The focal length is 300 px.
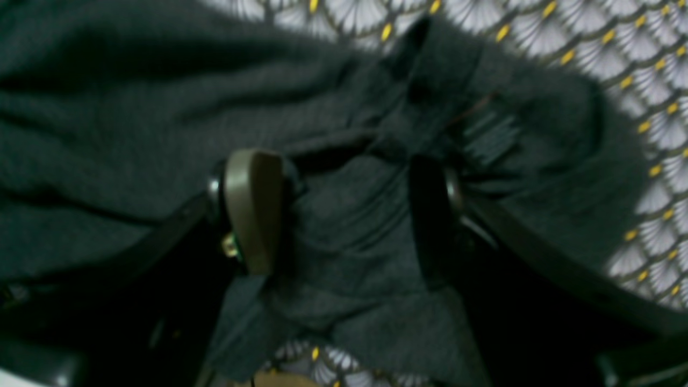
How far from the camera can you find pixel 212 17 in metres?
0.114

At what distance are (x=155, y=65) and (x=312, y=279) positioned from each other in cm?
10.3

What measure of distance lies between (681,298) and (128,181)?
30.3cm

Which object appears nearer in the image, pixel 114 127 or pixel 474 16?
pixel 114 127

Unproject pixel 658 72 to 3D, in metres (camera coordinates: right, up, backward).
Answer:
(0.173, 0.067, -0.159)

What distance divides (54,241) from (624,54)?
28.7 cm

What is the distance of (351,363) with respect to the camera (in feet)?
0.532

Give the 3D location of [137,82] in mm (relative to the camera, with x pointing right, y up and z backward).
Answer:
(-79, 43, -112)

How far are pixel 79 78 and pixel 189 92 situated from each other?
0.038 metres

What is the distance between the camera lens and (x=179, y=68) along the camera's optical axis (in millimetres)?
113

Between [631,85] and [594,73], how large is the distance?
2.3cm

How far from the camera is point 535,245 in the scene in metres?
0.067

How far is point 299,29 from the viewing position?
142 millimetres

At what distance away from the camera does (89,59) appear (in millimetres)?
107

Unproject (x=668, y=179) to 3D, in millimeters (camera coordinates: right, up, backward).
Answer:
(185, 8, -165)

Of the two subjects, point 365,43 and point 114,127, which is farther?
point 365,43

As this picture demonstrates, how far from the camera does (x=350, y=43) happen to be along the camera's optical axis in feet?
0.478

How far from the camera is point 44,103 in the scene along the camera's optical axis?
108mm

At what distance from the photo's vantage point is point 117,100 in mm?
112

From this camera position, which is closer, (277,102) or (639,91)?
(277,102)

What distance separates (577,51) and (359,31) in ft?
0.385
